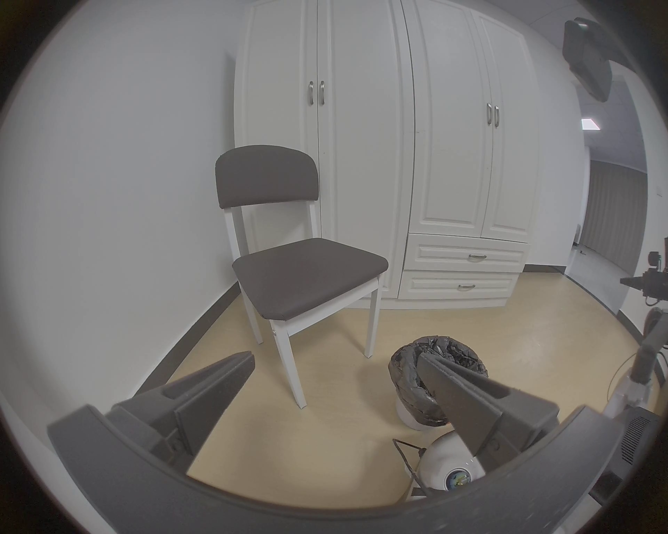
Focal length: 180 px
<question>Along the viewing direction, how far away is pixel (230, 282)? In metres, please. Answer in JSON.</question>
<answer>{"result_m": 1.03}</answer>
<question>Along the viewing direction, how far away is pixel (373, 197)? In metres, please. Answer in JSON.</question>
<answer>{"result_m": 0.73}</answer>
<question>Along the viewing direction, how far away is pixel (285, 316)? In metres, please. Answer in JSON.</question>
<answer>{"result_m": 0.32}</answer>
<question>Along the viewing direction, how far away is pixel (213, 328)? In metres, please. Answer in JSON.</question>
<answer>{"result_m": 0.83}</answer>
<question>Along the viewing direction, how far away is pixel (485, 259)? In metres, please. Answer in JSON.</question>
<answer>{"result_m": 0.78}</answer>
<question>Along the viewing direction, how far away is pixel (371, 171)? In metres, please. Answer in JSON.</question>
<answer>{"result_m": 0.69}</answer>
